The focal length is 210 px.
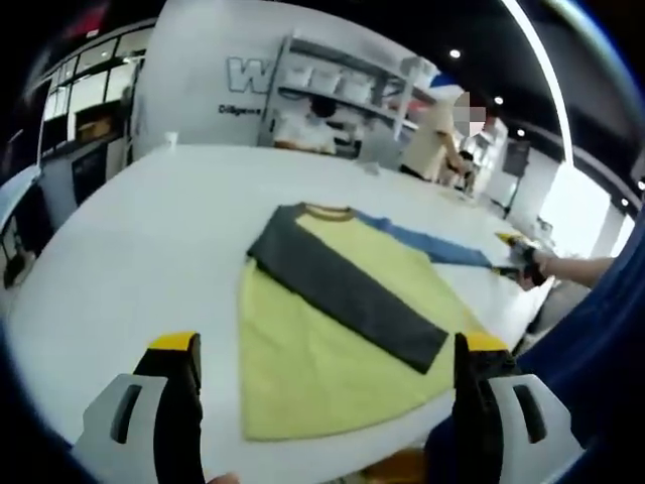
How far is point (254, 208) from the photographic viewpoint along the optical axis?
438mm

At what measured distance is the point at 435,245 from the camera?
502 mm

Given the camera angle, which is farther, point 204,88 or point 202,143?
point 202,143

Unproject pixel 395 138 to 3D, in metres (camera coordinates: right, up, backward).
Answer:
(0.876, 1.336, -2.435)

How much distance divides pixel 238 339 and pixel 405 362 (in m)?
0.191

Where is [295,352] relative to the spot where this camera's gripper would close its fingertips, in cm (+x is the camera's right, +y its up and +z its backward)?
(-3.0, -6.3, -7.5)

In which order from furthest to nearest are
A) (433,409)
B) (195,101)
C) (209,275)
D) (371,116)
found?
(371,116), (195,101), (209,275), (433,409)

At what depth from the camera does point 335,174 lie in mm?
836

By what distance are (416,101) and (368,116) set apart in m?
0.821

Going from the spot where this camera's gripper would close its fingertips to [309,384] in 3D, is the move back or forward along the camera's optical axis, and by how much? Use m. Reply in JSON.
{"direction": "forward", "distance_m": 0.048}

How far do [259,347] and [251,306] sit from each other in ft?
0.184

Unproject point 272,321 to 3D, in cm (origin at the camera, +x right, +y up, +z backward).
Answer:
(-6.2, -8.8, -22.5)

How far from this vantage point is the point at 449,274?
40.8cm

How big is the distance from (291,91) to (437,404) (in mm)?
2763

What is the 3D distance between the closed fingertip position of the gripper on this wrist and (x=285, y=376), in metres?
0.099

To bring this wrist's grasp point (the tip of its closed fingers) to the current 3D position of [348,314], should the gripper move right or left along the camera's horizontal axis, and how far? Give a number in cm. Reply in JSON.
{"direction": "right", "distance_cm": 2.9}

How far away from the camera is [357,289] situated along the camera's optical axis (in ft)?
0.990

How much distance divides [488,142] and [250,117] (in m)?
4.596

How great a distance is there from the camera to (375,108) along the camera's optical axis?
209.4cm

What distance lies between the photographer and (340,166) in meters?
1.002

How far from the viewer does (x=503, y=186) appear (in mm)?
3465

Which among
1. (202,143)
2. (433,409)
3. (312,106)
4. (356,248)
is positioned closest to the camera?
(433,409)

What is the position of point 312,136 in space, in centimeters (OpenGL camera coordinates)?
(-12.3, 89.9, -166.6)

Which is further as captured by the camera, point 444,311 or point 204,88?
point 204,88

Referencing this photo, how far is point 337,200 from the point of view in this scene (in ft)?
1.955

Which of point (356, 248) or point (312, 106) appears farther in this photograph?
point (312, 106)

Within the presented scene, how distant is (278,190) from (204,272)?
35.3 cm
